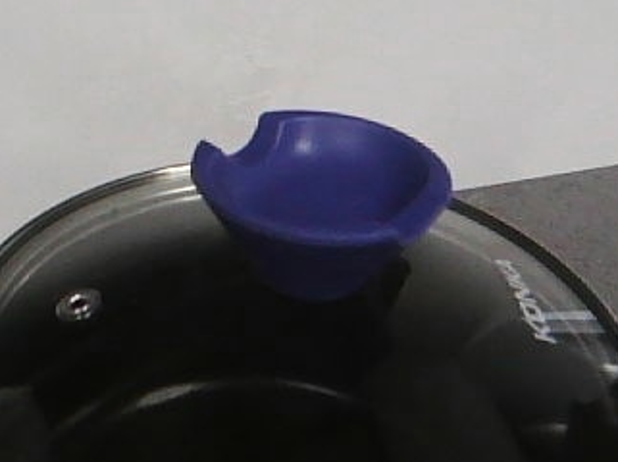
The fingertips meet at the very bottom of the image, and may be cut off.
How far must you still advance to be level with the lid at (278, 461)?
That'd be 2.8 in.
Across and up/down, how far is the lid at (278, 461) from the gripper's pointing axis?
Move 0.2 in to the left and 2.0 in down.
